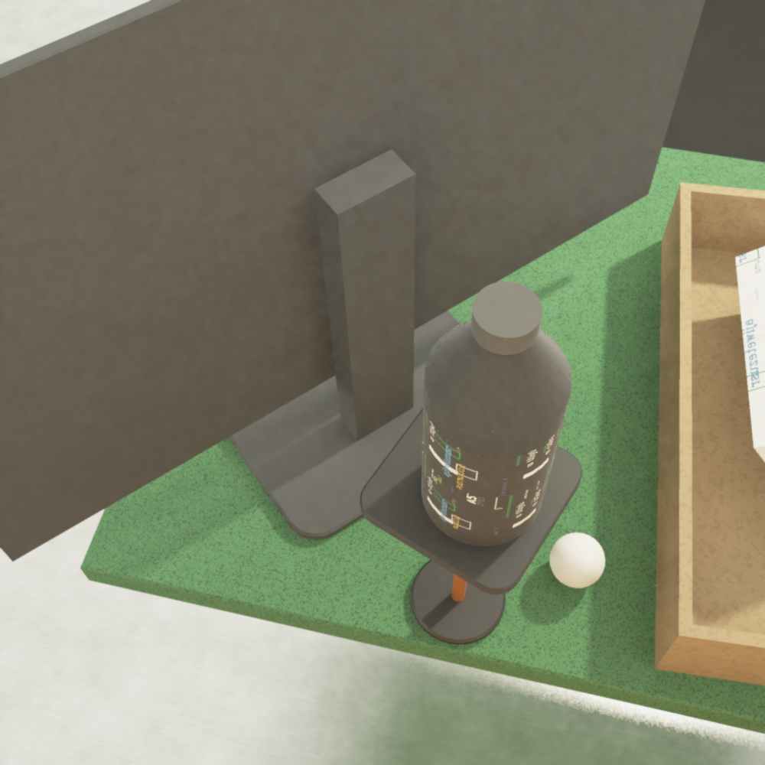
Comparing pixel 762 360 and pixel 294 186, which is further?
pixel 762 360

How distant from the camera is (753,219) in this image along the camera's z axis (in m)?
0.870

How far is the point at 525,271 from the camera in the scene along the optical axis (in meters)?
0.906

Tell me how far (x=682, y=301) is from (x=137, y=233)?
0.450 meters

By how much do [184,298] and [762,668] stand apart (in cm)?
45.3

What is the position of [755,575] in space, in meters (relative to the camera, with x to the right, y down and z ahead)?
(0.277, 0.144, 0.746)

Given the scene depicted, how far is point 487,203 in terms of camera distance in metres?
0.714

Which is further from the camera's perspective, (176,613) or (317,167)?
(176,613)

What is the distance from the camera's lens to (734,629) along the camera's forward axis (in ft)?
2.377

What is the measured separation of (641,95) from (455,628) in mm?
410

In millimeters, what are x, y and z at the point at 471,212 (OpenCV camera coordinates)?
(63, -121, 710)

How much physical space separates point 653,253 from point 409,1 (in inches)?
18.09

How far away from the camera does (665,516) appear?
0.742 m

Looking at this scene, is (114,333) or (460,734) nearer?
(114,333)

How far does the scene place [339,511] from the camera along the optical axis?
773mm

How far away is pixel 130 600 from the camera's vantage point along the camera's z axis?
1587mm

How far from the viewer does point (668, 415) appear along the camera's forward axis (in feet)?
2.557
